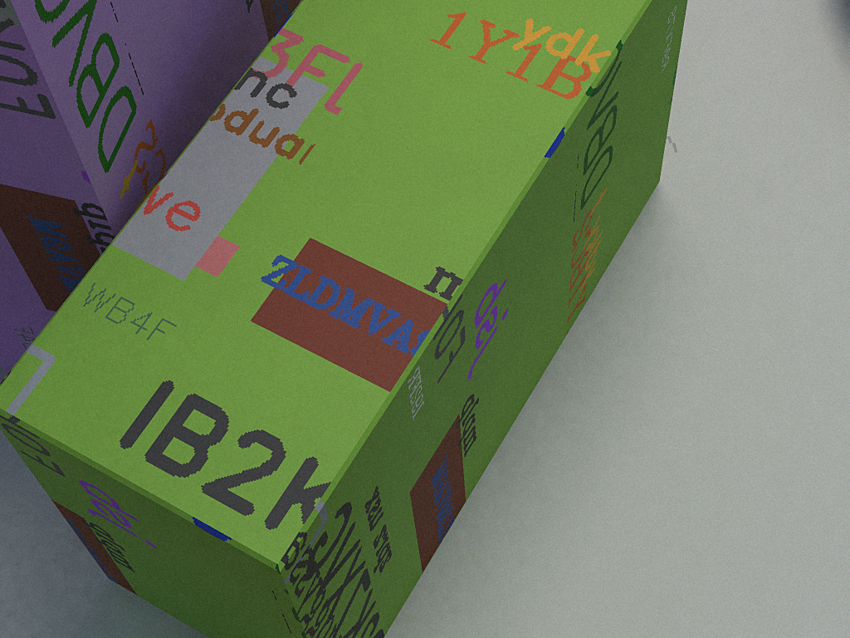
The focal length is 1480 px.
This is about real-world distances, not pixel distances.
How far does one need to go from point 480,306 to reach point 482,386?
33 millimetres

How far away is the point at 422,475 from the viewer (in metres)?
0.292

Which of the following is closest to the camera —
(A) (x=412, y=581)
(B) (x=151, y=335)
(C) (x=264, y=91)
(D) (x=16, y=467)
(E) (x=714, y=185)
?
(B) (x=151, y=335)

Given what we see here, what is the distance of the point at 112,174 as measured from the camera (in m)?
0.267

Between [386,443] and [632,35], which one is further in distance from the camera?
[632,35]

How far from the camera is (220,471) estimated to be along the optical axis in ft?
0.803

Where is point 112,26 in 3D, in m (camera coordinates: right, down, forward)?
(-0.054, -0.050, 0.253)

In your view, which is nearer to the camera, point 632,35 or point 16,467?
point 632,35

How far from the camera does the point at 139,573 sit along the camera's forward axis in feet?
1.006

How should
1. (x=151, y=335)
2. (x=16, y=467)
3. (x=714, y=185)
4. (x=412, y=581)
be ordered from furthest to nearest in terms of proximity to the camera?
(x=714, y=185)
(x=16, y=467)
(x=412, y=581)
(x=151, y=335)

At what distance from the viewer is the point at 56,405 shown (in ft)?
0.828

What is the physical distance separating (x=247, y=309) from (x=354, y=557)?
0.051m

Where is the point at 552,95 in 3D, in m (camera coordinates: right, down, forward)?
(0.024, -0.042, 0.279)

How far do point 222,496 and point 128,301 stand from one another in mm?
42

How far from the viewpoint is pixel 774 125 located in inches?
15.16

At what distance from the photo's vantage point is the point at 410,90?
281 mm

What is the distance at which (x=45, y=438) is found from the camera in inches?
9.85

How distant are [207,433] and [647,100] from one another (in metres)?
0.133

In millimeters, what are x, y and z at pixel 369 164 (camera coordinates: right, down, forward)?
(-10, -29, 273)

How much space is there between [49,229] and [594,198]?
0.380ft

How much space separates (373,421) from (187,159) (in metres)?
0.065

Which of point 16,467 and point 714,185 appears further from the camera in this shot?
point 714,185

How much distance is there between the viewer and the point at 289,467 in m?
0.245
